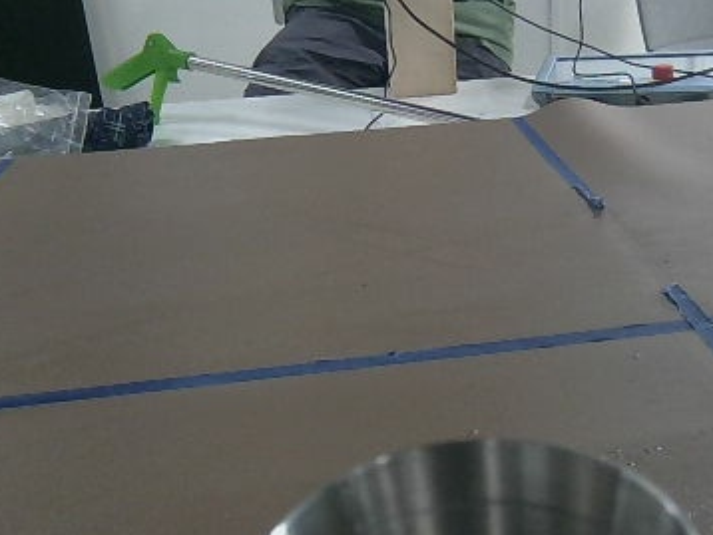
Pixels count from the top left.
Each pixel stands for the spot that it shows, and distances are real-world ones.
The estimated distance from the point at [265, 124] to the point at [210, 460] is 97cm.
The segment joining the point at [188, 325] and the point at [670, 265] has a length of 24cm.
In camera coordinates, the point at [377, 283] has a depth of 46cm.
